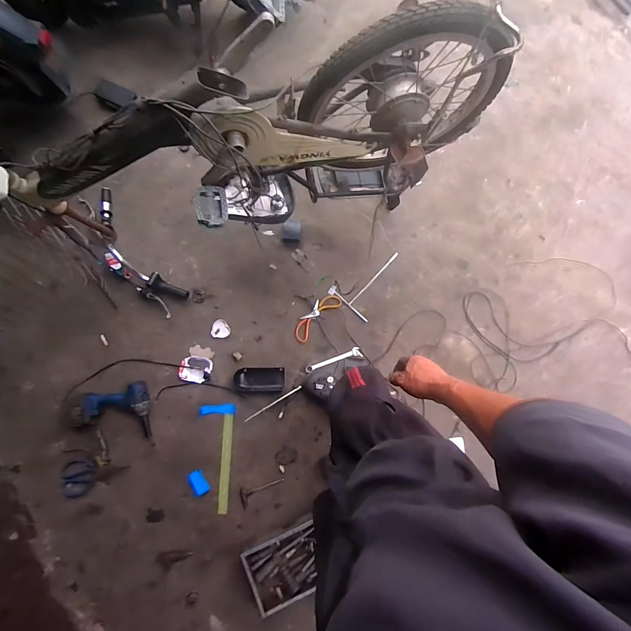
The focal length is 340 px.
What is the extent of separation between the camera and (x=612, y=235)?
1.405 meters

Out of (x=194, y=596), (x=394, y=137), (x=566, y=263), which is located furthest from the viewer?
(x=566, y=263)

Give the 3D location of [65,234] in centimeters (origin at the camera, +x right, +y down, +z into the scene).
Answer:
(-83.6, -27.2, 112.8)

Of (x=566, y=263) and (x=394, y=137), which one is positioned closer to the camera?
(x=394, y=137)

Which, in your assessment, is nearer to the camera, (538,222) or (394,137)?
(394,137)

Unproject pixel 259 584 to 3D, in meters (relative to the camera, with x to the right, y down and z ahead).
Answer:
(-0.190, 0.908, 1.138)

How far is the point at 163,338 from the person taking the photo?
4.549ft

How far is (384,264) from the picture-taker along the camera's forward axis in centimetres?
140.6

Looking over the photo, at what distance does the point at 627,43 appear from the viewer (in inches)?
66.88

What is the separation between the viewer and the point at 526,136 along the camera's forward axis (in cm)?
146.0

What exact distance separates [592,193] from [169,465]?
80.55 inches

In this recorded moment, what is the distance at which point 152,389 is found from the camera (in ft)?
4.700

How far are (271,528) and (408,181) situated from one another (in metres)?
1.347

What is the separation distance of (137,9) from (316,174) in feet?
3.523

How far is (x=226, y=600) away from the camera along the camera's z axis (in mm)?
1172

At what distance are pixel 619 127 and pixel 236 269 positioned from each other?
1.793 m

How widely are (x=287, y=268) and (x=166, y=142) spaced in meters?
0.731

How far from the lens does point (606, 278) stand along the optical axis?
1.382 metres

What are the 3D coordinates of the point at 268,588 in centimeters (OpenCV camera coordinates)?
(-15.9, 92.8, 114.6)

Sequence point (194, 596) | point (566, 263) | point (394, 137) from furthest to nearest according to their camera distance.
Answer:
1. point (566, 263)
2. point (194, 596)
3. point (394, 137)

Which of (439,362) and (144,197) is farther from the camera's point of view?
(144,197)

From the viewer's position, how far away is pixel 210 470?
1.282m

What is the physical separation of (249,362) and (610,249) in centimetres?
154.8
